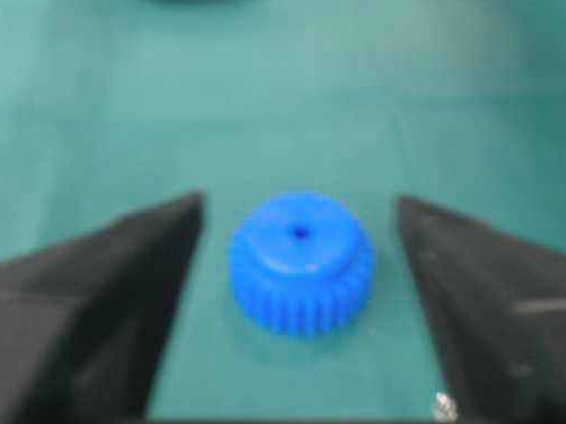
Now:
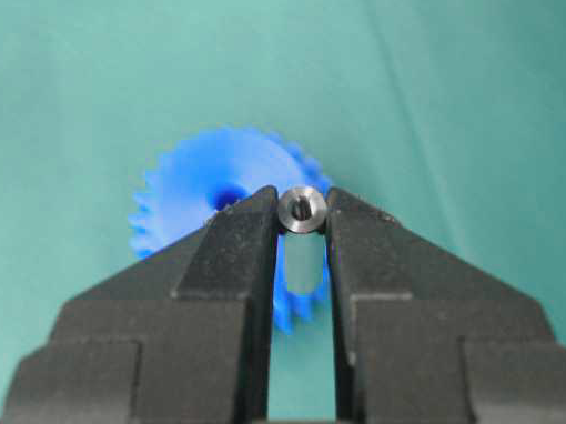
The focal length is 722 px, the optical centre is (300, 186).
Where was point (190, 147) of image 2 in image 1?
[277, 200]
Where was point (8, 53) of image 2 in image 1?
[145, 156]
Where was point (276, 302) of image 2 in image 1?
[329, 300]
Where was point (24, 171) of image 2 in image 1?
hidden
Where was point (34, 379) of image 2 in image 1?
on the gripper
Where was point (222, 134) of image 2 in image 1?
[298, 195]
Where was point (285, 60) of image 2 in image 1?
[338, 174]
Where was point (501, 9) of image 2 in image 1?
[490, 154]
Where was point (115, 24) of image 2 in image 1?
[221, 145]
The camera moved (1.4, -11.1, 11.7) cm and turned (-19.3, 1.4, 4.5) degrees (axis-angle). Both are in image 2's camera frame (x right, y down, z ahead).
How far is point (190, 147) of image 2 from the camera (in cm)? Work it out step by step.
Same point in image 1: (277, 200)
Lens distortion: small
Corrected for the turn = (277, 200) rotated by (19.3, -1.4, -4.5) degrees = (249, -48)
Disparity in y = -48 - 147 = -195 px
Pixels from centre = -48 - 186 = -234 px
Depth = (focal length * move down - pixels from centre * move ahead) / disparity = (722 * (-11.1) - (-234) * 11.7) / (-195) = (-8014.2 - (-2737.8)) / (-195) = -5276.4 / (-195) = 27.1 cm
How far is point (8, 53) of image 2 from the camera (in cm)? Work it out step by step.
Same point in image 1: (145, 156)
Lens distortion: small
Corrected for the turn = (145, 156) rotated by (19.3, -1.4, -4.5) degrees = (102, -87)
Disparity in y = -87 - 53 = -140 px
Pixels from centre = -87 - 186 = -273 px
Depth = (focal length * move down - pixels from centre * move ahead) / disparity = (722 * (-11.1) - (-273) * 11.7) / (-140) = (-8014.2 - (-3194.1)) / (-140) = -4820.1 / (-140) = 34.4 cm
